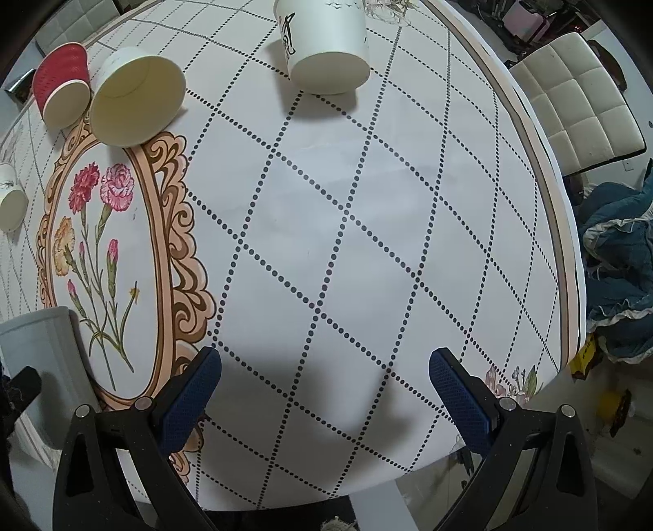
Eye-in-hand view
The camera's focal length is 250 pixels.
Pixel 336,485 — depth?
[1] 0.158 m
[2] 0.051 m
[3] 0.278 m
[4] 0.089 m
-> [1]
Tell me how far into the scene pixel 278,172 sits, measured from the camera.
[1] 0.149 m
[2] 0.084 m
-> [1]
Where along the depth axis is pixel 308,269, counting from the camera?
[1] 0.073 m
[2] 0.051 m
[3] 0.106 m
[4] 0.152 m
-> [4]
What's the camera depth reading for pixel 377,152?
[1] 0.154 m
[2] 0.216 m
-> [1]
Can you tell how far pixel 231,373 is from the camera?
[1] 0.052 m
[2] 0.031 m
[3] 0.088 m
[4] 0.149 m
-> [4]
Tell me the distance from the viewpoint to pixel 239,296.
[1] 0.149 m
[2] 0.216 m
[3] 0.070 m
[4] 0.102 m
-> [1]
